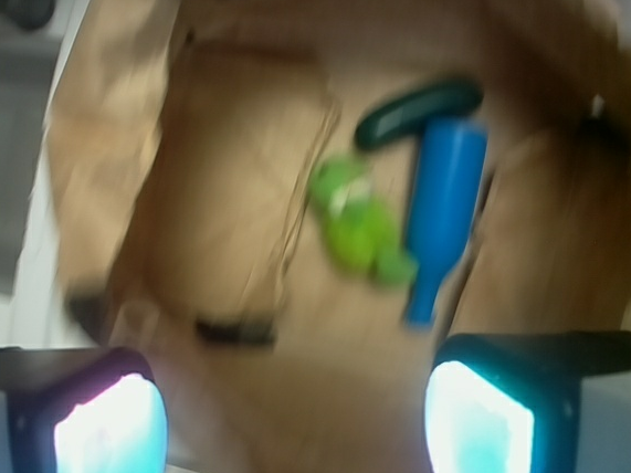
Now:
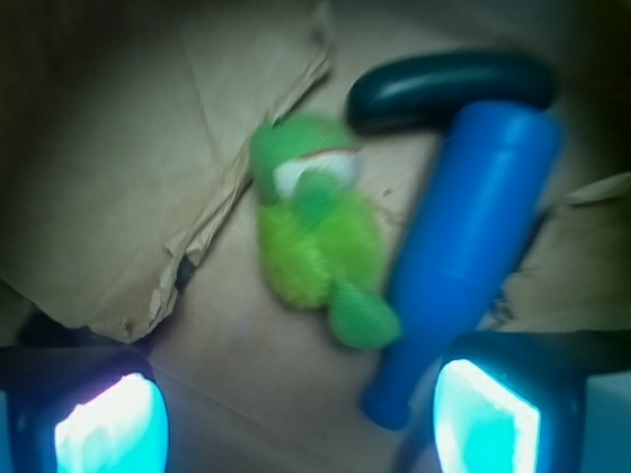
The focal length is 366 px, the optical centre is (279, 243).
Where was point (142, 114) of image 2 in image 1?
[227, 175]
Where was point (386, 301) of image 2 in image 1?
[406, 248]
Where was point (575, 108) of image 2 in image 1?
[501, 97]
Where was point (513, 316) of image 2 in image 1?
[484, 238]
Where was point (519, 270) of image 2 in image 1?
[484, 209]
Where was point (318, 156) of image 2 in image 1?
[352, 182]
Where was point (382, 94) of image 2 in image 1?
[377, 134]
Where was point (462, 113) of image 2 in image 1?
[427, 130]
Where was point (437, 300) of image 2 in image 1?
[435, 243]
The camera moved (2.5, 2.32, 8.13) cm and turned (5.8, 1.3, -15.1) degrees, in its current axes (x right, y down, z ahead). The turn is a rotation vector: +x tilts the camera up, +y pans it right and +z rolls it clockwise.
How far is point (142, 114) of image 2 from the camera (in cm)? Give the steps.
Same point in image 1: (227, 175)
Lens distortion: small
With the camera's turn undone = (227, 175) rotated by (-5.8, -1.3, 15.1) degrees = (234, 200)
Shift in x = 234 - 142 = 92 px
Pixels from centre = 234 - 279 = -45 px
Depth = (focal length * move right - pixels from centre * move ahead) / shift = (366 * 2.5 - (-45) * 8.13) / 92 = (915 - (-365.85)) / 92 = 1280.85 / 92 = 13.9 cm
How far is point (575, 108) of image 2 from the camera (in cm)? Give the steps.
Same point in image 1: (501, 97)
Lens distortion: too large to triangulate
Depth by eye ~ 12.7 cm
